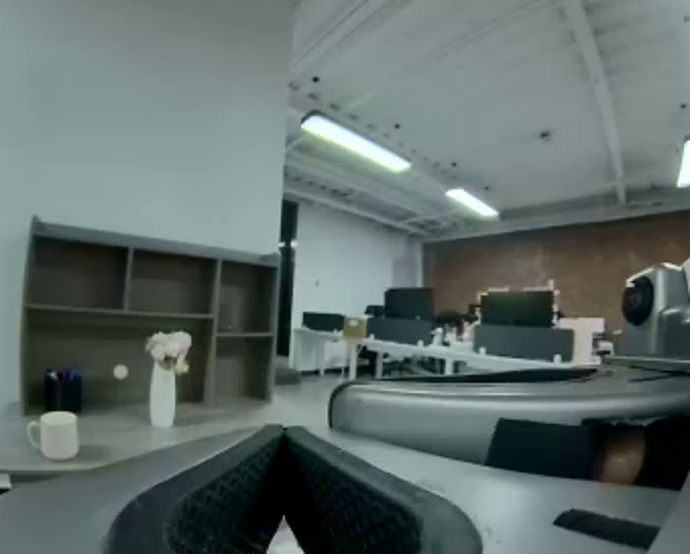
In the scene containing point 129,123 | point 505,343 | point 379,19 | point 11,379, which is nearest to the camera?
point 11,379

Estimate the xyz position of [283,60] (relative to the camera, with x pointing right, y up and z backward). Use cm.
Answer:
(-27.4, 114.9, -140.8)

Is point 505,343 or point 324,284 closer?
point 505,343

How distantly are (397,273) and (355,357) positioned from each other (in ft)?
7.956

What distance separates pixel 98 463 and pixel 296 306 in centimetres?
387.9

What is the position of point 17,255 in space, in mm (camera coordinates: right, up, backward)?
(-1017, 72, -630)

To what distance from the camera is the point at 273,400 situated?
1.158 meters

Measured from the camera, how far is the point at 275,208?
1.336 metres

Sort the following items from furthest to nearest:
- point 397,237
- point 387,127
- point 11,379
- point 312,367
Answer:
point 397,237, point 312,367, point 387,127, point 11,379

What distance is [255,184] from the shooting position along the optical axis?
126.4 cm

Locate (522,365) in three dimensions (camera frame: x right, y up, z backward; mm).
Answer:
(1362, -657, -2242)

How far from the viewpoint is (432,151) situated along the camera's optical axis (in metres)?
3.454

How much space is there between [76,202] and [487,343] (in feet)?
9.209

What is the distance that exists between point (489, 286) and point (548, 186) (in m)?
1.897

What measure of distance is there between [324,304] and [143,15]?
13.564 feet

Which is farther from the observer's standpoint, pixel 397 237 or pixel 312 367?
pixel 397 237

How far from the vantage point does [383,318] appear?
332.4cm

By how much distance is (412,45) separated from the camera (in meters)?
1.913

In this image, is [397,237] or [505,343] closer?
[505,343]

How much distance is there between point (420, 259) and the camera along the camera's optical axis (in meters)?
5.879

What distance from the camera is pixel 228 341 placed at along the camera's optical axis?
3.736ft

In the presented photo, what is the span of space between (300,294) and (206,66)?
351.6 cm

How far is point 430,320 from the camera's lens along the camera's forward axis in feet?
9.797
